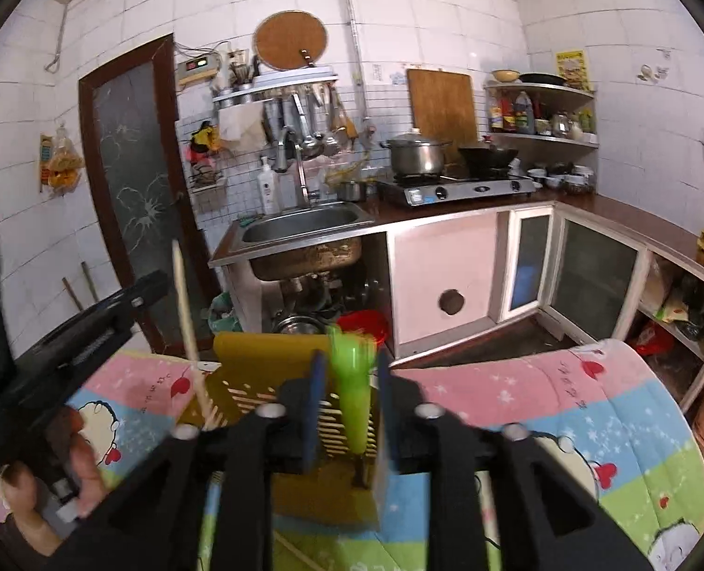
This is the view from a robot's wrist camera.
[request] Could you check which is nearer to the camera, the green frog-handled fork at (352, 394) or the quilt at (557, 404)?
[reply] the green frog-handled fork
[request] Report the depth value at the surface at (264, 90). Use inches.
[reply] 41.6 in
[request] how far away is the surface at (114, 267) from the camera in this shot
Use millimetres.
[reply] 1262 mm
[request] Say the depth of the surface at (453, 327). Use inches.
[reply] 53.8 in
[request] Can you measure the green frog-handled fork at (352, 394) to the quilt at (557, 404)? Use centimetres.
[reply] 28.4 cm
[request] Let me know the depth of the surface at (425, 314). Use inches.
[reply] 50.1 in
